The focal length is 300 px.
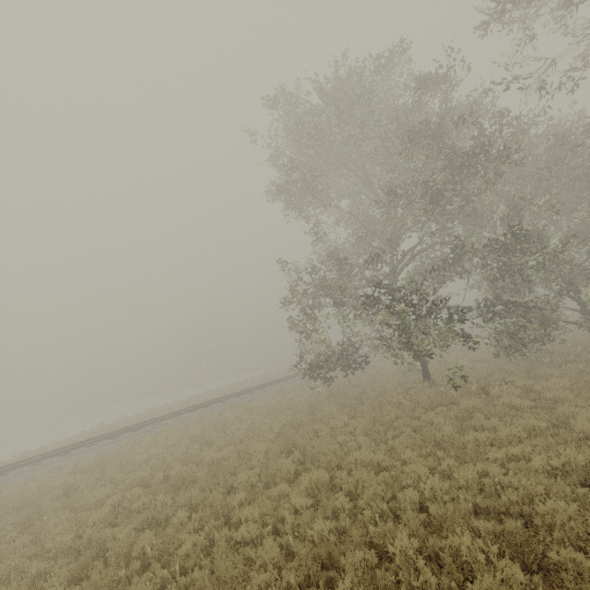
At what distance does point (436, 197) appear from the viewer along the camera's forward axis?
11.5m

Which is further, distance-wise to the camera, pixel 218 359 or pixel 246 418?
pixel 218 359

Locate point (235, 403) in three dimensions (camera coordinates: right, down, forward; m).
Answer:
(-4.48, 8.17, 22.25)

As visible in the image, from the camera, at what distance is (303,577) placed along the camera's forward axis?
4676 mm

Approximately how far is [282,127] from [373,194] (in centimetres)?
626

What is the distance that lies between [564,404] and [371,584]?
8259 mm

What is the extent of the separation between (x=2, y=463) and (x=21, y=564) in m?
18.5

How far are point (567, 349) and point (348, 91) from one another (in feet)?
57.5

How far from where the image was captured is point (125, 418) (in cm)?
2680

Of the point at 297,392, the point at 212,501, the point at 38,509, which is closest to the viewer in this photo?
the point at 212,501

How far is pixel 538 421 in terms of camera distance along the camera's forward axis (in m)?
7.68

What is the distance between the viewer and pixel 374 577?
15.3 ft

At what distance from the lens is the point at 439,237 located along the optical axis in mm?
14789

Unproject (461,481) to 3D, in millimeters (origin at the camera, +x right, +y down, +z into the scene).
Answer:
(3349, 3757, 5938)

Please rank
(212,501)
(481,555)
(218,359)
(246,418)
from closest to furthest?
(481,555), (212,501), (246,418), (218,359)

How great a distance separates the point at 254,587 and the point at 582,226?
701 inches

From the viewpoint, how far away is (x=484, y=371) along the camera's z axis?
14.7 metres

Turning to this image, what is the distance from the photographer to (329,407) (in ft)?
49.4

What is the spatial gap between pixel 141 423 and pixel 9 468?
266 inches

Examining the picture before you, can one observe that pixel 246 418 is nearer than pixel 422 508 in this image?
No

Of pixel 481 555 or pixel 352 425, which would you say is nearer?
pixel 481 555

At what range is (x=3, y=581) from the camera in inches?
250
